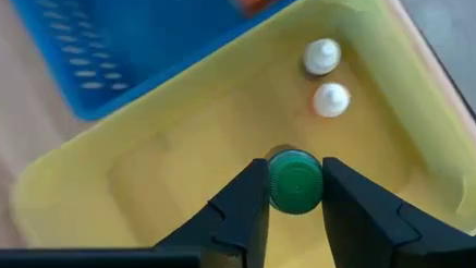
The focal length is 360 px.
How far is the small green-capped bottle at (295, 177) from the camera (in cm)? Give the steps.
True span ≈ 1.8 cm
Opposite edges: (295, 149), (295, 215)
Span in the image = 215 - 149 = 66 px
Distance from the camera = focal length · true span / span in the image = 360 · 1.8 / 66 = 9.8 cm
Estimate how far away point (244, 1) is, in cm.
15.9
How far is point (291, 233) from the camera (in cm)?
21.4
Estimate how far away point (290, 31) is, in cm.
18.2
